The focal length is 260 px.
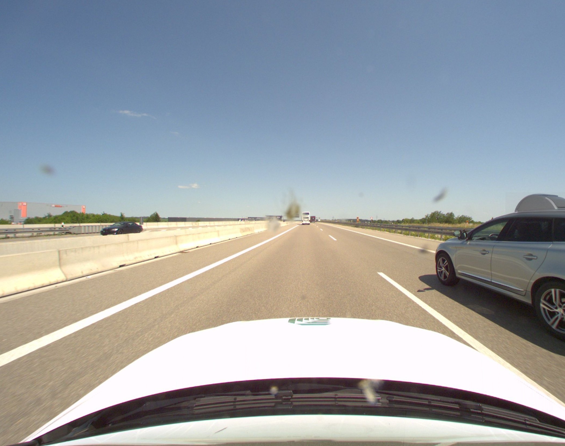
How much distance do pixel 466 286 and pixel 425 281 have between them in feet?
3.86

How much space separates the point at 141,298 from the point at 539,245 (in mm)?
6952

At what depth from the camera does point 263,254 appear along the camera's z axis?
1184 cm

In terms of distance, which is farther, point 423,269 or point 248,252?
point 248,252

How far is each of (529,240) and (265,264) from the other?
23.4 ft

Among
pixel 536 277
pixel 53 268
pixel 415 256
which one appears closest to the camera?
pixel 536 277

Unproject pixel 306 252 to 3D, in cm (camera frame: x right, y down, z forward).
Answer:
(119, 136, 1239)

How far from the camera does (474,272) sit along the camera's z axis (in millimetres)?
4635

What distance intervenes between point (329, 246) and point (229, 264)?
7.21m

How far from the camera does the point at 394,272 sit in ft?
23.4

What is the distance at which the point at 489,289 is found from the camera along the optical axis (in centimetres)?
423

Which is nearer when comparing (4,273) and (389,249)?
(4,273)

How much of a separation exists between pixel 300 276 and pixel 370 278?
1.86m

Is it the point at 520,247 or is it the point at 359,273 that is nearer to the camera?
the point at 520,247

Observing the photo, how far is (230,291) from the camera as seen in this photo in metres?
5.83

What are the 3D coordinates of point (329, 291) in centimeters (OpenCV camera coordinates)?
(104, 145, 561)

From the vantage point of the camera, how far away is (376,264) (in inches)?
337

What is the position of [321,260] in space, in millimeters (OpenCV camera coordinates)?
(1514, 1376, 9782)

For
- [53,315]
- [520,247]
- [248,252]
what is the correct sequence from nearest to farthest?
[520,247] < [53,315] < [248,252]

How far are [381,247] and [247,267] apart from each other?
791cm

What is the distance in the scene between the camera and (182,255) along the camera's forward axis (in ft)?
40.2

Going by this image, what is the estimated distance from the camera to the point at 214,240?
18127mm

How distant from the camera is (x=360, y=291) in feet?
17.5
